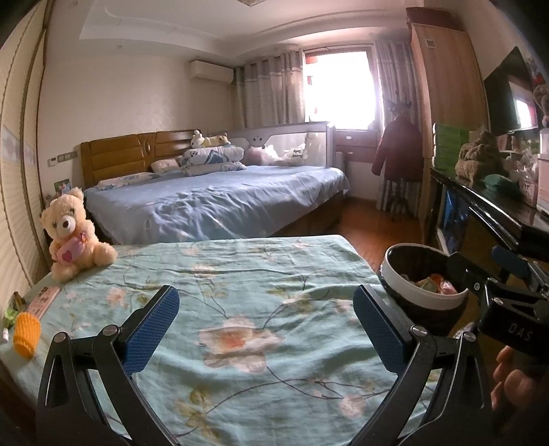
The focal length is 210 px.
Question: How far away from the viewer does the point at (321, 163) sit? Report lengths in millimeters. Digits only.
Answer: 2016

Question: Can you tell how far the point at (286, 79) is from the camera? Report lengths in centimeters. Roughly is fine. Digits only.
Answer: 255

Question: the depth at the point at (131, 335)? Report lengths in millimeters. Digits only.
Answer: 61

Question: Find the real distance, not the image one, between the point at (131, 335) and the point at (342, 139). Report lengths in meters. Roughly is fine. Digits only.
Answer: 2.93

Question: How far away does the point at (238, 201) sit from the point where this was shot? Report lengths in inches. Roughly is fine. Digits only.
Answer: 33

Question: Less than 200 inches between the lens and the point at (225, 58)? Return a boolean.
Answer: True

